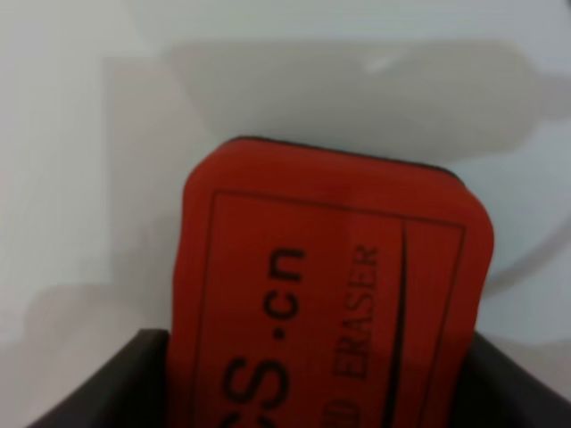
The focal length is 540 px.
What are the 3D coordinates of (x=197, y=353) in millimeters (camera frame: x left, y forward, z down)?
(16, 99, 25)

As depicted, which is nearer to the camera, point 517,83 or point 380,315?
point 380,315

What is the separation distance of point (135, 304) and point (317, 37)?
8.2cm

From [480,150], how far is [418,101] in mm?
21

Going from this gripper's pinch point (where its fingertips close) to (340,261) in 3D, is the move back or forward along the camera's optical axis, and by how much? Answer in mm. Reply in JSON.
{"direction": "back", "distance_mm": 25}

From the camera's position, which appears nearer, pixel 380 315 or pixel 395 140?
pixel 380 315

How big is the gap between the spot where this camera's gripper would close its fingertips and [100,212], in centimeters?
6.0

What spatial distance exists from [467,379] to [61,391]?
0.107m

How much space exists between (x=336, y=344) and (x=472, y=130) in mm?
70

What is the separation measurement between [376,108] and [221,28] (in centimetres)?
4.1

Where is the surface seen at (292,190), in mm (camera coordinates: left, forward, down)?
(-1, 94, -4)

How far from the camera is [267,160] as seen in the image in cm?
9.6

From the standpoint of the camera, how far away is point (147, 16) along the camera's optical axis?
4.90 inches

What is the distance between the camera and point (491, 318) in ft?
0.494

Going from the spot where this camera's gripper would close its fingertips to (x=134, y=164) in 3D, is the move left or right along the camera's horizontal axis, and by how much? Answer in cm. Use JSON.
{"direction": "left", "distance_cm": 4.0}

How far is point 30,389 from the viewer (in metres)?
0.147

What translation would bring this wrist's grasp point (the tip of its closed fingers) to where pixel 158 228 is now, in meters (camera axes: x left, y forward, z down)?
(0.035, 0.018, -0.026)

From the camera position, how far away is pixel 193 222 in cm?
9.5

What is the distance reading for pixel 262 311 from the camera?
97mm

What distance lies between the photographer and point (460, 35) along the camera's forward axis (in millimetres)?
130

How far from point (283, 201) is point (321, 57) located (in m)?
0.051

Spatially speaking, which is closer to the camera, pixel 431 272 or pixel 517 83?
pixel 431 272

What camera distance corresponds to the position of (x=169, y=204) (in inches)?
5.38

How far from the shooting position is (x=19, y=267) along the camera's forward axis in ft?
0.454

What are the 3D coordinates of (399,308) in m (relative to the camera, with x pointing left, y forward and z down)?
(-0.020, 0.097, 0.017)
